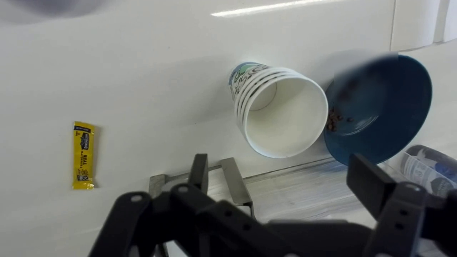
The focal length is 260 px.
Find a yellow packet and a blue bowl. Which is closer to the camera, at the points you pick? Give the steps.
Yellow packet: pixel (84, 155), depth ≈ 37.0 cm
Blue bowl: pixel (401, 121), depth ≈ 42.4 cm
Comparison: 37.0 < 42.4
Closer to the camera: yellow packet
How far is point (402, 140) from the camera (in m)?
0.419
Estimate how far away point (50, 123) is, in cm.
34.7
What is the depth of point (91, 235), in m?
0.438
